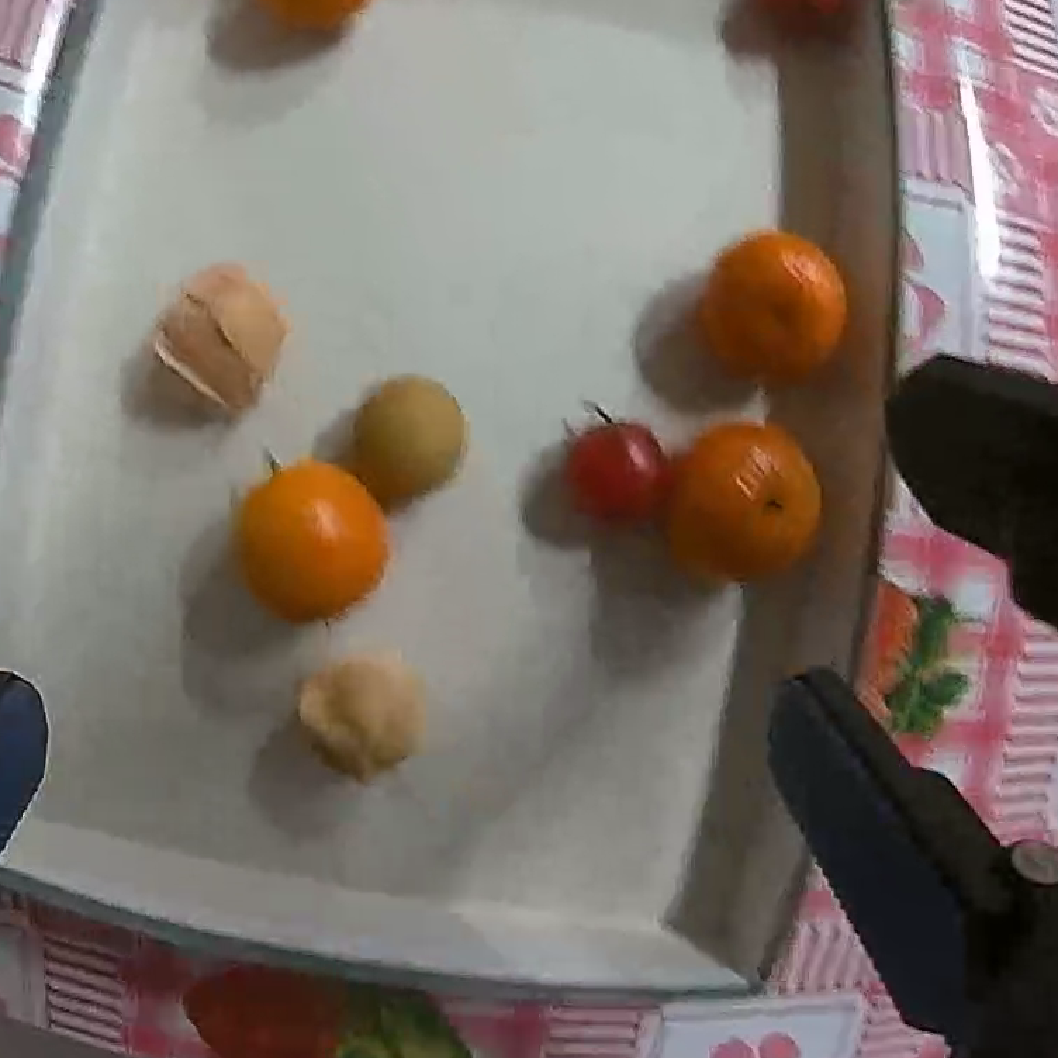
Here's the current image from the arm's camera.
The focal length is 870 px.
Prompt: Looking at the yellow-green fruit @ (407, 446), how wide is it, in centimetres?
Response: 2.7 cm

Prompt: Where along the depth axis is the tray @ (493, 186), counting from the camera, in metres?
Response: 0.215 m

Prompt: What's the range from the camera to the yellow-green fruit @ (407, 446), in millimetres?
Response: 188 mm

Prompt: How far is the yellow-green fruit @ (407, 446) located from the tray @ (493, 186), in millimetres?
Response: 75 mm

